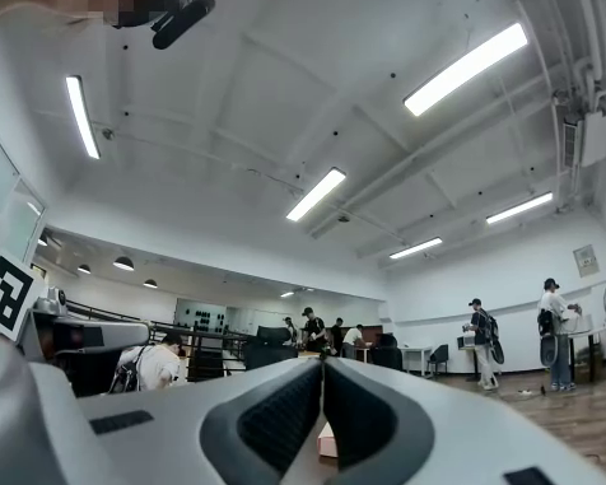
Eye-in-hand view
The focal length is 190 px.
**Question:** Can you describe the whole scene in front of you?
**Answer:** My gripper's dark jaws are in the foreground, pointing into a large room with white walls and a pale ceiling. Several people, some wearing dark caps, are standing or bending around the room, with tables and chairs among them. The right side has a wood-look floor, and a railing runs across the left side of the background.

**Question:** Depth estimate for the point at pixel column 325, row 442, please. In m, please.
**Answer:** 0.38

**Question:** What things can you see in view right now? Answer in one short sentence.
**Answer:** I can see gripper jaws, several people, ceiling lights, tables, chairs, a railing and part of a black-and-white square marker.

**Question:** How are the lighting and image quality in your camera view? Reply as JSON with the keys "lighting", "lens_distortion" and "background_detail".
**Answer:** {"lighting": "bright indoor ceiling lights", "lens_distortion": "strong wide-angle", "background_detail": "soft"}

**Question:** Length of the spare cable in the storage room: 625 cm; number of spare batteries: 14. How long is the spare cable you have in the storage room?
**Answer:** The spare cable in the storage room is 625 cm long.

